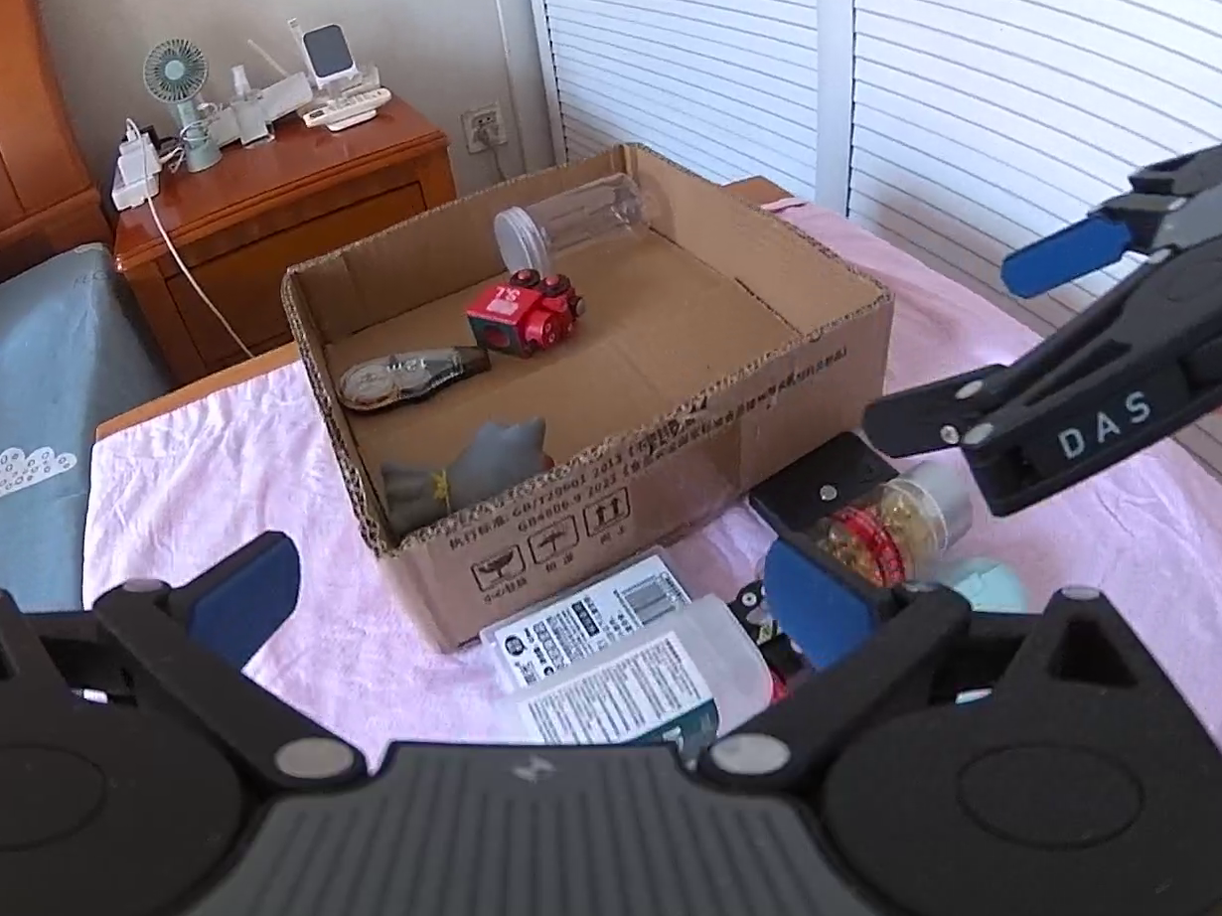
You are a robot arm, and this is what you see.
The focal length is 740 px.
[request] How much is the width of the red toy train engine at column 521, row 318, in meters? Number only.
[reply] 0.063
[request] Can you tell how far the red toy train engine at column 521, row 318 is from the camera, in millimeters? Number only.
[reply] 406
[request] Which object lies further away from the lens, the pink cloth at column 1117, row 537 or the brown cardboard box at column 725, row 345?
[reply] brown cardboard box
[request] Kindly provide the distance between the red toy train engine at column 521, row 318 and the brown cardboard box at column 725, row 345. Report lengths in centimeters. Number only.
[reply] 11.3
